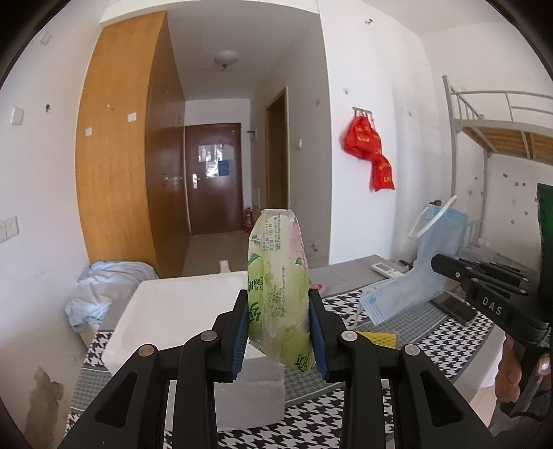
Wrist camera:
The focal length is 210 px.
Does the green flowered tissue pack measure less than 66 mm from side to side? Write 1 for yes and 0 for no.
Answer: 1
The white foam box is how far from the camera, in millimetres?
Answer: 219 mm
